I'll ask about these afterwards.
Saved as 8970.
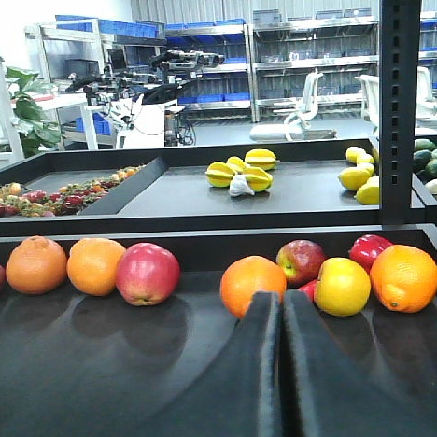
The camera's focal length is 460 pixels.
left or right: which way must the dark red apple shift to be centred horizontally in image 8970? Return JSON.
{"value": "right"}
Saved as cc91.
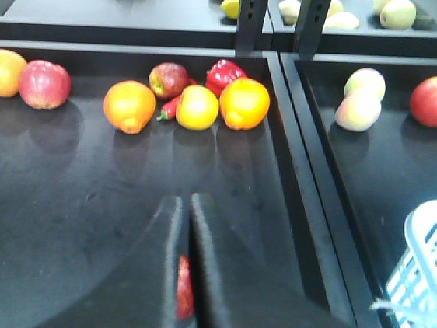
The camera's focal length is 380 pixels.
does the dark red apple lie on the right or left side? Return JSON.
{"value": "right"}
